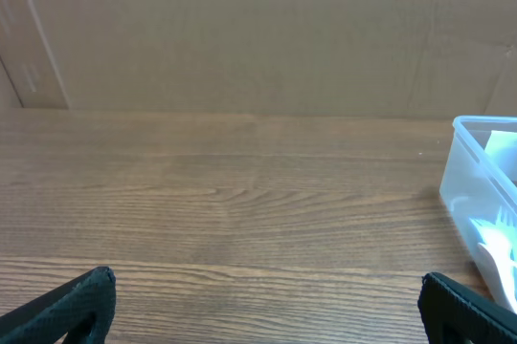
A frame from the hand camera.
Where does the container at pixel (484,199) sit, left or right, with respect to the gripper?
Right
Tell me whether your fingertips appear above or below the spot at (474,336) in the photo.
Above
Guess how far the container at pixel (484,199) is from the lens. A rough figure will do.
11 inches
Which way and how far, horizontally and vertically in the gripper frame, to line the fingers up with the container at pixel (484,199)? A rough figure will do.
8 inches to the right, 3 inches down
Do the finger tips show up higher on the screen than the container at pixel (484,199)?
No
